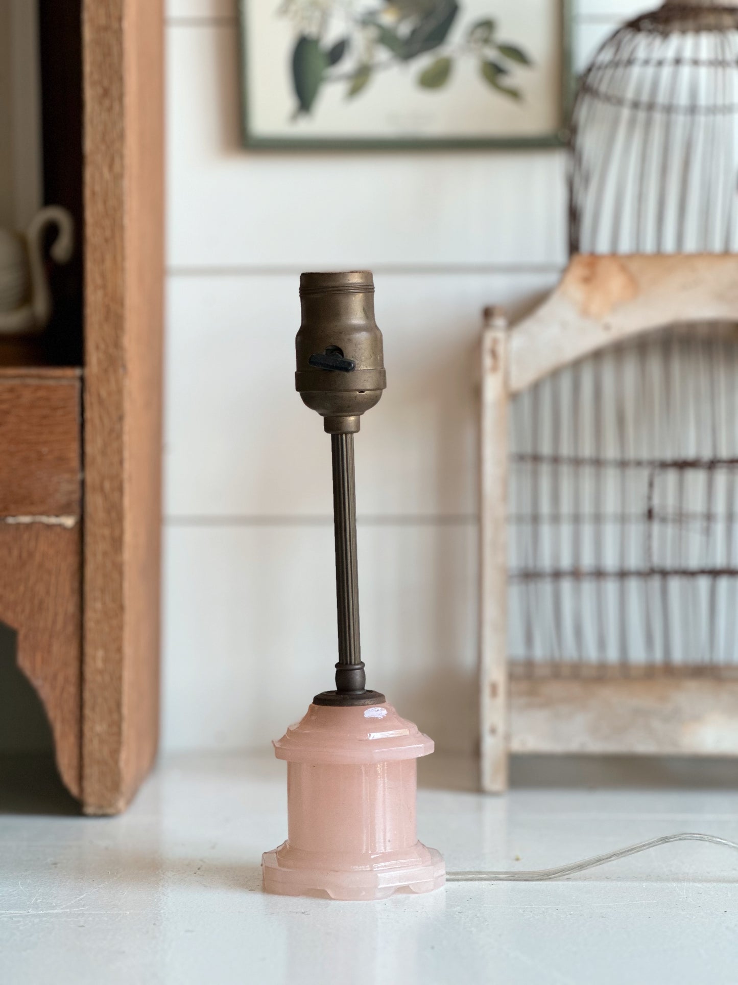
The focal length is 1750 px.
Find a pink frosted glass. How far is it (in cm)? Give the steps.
Location: (352, 808)
Edges: (350, 898), (354, 707)
Size in pixels = √((354 - 350)² + (898 - 707)²) = 191 px
Physical size ≈ 8.5 cm
Distance = focal length × physical size / size in pixels = 1750 × 8.5 / 191 = 77.9 cm
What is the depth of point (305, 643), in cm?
109.9
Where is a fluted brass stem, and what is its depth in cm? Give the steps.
Location: (347, 550)
Edges: (342, 435), (350, 664)
Size in pixels = √((350 - 342)² + (664 - 435)²) = 229 px
Physical size ≈ 10.5 cm
Distance = focal length × physical size / size in pixels = 1750 × 10.5 / 229 = 80.2 cm
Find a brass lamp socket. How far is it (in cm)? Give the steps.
Location: (338, 349)
Edges: (336, 274), (342, 433)
Size in pixels = √((342 - 336)² + (433 - 274)²) = 159 px
Physical size ≈ 7.1 cm
Distance = focal length × physical size / size in pixels = 1750 × 7.1 / 159 = 78.1 cm
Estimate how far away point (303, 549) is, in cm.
109.8
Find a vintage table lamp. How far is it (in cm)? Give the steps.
Location: (350, 719)
Edges: (335, 276), (355, 896)
Size in pixels = √((355 - 335)² + (896 - 276)²) = 620 px
Physical size ≈ 27.7 cm
Distance = focal length × physical size / size in pixels = 1750 × 27.7 / 620 = 78.2 cm
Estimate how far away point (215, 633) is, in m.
1.10
